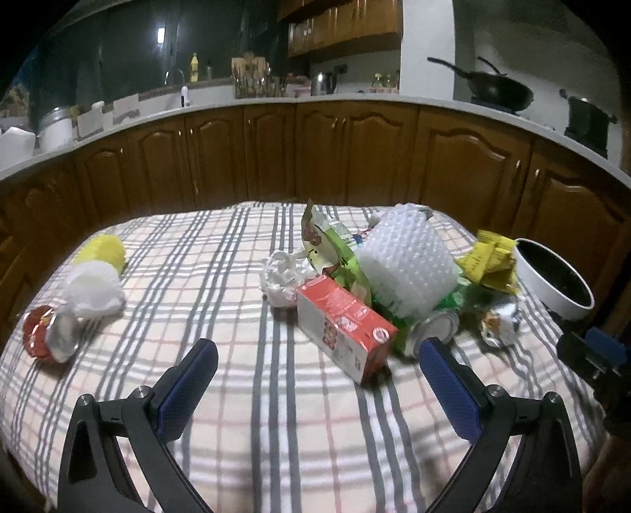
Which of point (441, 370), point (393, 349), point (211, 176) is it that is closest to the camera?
point (441, 370)

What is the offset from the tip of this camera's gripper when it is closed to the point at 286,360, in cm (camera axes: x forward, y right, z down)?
(7.7, -3.0, 4.9)

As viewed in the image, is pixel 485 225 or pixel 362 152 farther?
pixel 362 152

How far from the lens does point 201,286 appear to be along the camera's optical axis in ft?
0.94

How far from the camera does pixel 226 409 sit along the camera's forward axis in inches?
6.47

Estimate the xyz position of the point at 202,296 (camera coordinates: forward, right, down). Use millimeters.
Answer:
(272, -143, 36)

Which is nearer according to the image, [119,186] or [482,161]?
[482,161]

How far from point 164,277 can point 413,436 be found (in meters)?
0.35

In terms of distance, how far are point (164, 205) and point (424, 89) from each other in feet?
5.05

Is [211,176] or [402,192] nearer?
[402,192]

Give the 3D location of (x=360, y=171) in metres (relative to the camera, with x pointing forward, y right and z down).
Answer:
(1.135, 0.194, -0.470)

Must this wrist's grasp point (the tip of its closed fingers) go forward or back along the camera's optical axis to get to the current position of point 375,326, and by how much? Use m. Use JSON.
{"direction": "forward", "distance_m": 0.049}

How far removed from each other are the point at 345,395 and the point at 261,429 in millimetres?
73

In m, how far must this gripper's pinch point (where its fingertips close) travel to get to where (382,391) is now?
0.10

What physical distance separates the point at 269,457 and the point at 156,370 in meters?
0.14

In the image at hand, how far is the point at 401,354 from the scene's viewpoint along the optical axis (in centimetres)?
21.2

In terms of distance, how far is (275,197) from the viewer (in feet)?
4.92

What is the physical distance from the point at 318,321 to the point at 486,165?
76.3cm

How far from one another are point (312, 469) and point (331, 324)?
0.374 feet

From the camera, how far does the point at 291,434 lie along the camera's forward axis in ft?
0.50

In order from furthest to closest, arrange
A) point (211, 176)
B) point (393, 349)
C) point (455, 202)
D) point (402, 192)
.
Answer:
point (211, 176)
point (402, 192)
point (455, 202)
point (393, 349)

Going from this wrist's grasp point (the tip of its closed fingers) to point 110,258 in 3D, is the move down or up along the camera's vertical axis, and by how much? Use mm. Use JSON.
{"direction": "up", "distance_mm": 47}

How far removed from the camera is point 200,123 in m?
1.01

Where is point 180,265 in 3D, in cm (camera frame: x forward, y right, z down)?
(32.6, -20.9, -0.2)

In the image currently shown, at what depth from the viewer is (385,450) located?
0.14 metres

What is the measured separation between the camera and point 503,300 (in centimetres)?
20.4

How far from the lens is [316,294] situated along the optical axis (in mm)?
208
